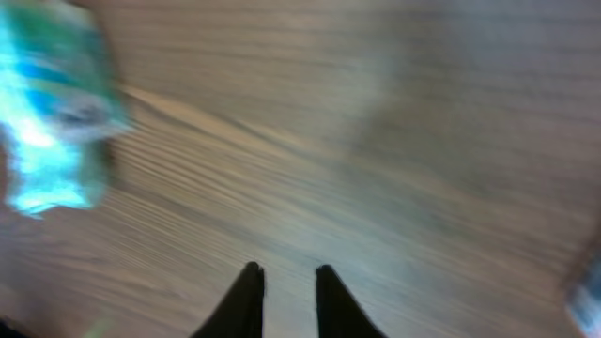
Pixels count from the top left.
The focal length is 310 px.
**Question:** Depth of the packets near x=52, y=112 from the viewer?
[A] 15.8 cm
[B] 7.3 cm
**Answer:** [A] 15.8 cm

**Question:** how far away is point x=23, y=154 from the camera in this shot
[A] 21.0 cm
[B] 11.6 cm
[C] 6.4 cm
**Answer:** [A] 21.0 cm

**Question:** I want to know how far point x=170, y=202 is from the camera.
[A] 41.8 cm
[B] 21.5 cm
**Answer:** [B] 21.5 cm

**Question:** Need depth of point x=251, y=186 from the camera.
[A] 18.7 cm
[B] 42.2 cm
[C] 28.1 cm
**Answer:** [A] 18.7 cm

**Question:** closer to camera: point x=348, y=92 or point x=170, y=176?
[A] point x=170, y=176
[B] point x=348, y=92
**Answer:** [B] point x=348, y=92

**Question:** What's the depth to point x=301, y=19?
[A] 7.2 cm
[B] 14.4 cm
[C] 3.6 cm
**Answer:** [B] 14.4 cm

**Question:** Please estimate how far the packets near x=52, y=112 lies from point x=376, y=207.
[A] 8.3 cm
[B] 17.8 cm
**Answer:** [B] 17.8 cm

**Question:** In this picture, how far from the camera is point x=376, y=207?
[A] 29.9 cm
[B] 16.4 cm
**Answer:** [B] 16.4 cm

